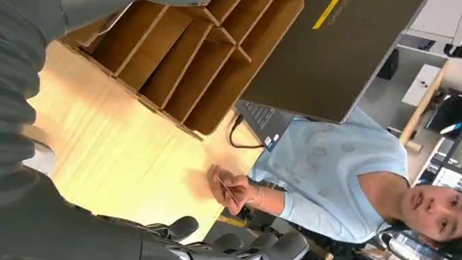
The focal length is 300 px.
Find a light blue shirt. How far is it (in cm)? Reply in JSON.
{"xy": [325, 152], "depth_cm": 97.3}
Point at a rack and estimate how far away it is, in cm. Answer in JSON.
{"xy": [184, 54], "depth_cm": 30.1}
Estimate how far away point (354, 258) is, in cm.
195.6
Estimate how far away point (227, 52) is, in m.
0.313
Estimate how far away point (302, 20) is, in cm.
48.0
